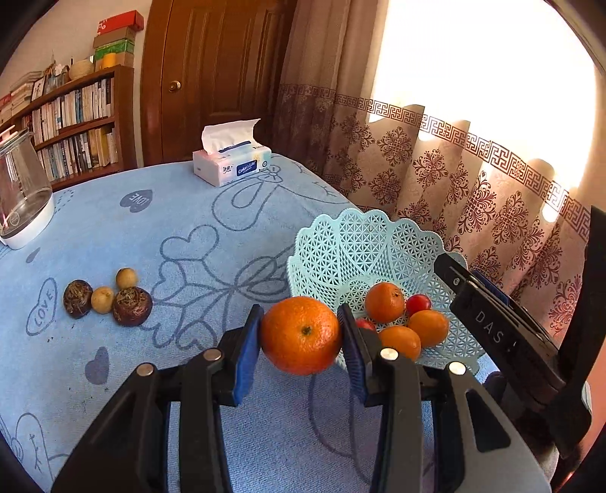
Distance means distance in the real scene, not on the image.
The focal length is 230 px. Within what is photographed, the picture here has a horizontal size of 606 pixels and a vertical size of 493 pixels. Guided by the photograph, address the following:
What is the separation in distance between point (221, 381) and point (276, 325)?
0.121 ft

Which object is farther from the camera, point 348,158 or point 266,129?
point 266,129

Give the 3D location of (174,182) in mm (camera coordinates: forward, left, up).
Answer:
(365, 229, 124)

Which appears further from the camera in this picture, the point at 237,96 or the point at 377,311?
the point at 237,96

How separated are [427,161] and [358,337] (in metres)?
0.611

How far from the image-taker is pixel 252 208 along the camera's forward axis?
1.085ft

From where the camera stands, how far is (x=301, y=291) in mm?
197

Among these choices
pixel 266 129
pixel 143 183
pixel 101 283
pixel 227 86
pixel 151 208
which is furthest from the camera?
pixel 266 129

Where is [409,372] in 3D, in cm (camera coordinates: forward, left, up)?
(6.5, -3.7, -4.1)

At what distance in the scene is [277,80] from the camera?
1.090m

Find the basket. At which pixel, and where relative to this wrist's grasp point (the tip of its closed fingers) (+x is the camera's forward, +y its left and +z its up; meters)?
[363,242], offset (0.145, -0.077, 0.044)

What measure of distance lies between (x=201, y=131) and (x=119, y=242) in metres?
1.162

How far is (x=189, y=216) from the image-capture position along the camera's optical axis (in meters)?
0.296

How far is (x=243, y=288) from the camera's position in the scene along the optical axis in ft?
0.737

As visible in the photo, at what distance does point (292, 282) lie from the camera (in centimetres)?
17.6

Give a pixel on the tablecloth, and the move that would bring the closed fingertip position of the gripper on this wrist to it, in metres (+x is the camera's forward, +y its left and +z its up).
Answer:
[189,212], offset (0.173, 0.158, 0.089)

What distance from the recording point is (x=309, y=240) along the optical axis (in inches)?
9.09

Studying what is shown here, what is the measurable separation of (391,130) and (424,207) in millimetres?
286

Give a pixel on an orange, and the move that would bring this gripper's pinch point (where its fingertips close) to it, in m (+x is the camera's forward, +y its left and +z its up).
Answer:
(301, 335), offset (-0.037, -0.001, -0.001)

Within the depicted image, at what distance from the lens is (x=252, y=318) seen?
102 millimetres
